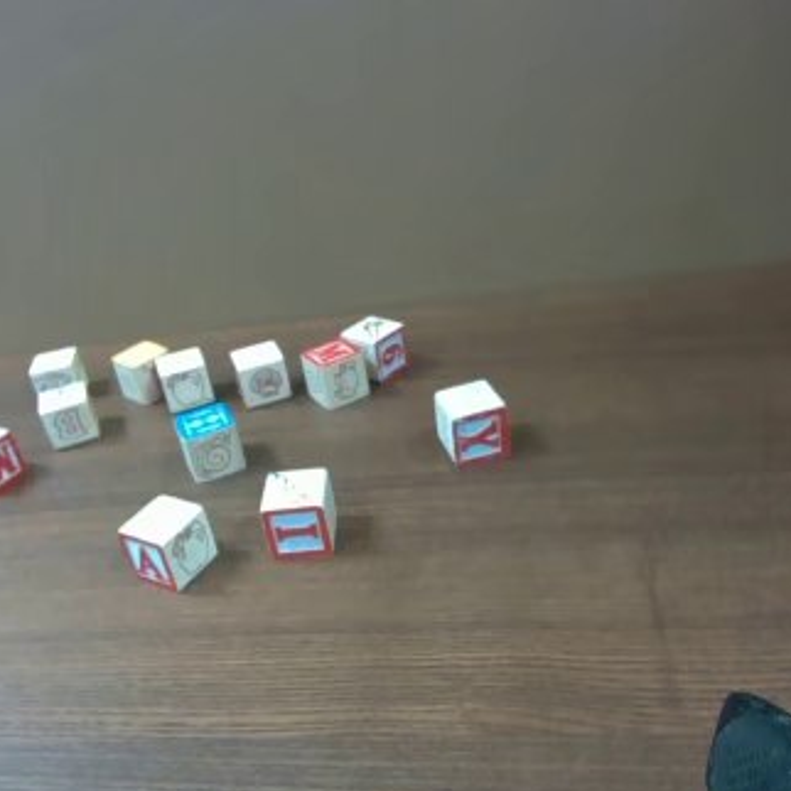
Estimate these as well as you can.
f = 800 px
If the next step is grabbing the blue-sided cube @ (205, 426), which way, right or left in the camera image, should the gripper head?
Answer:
left
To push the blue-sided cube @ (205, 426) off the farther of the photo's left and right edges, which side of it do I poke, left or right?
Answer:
left
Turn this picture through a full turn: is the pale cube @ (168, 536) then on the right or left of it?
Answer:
left
